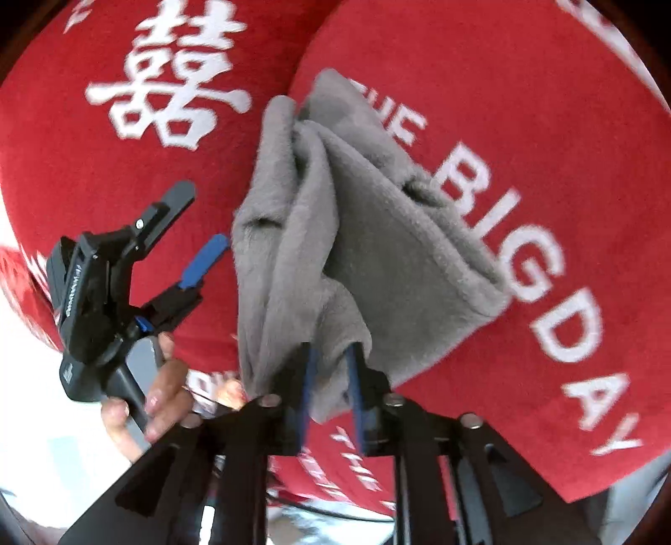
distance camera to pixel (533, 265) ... 0.098 m
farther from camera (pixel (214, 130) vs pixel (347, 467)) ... pixel (347, 467)
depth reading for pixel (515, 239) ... 0.105 m
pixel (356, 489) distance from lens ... 0.296 m
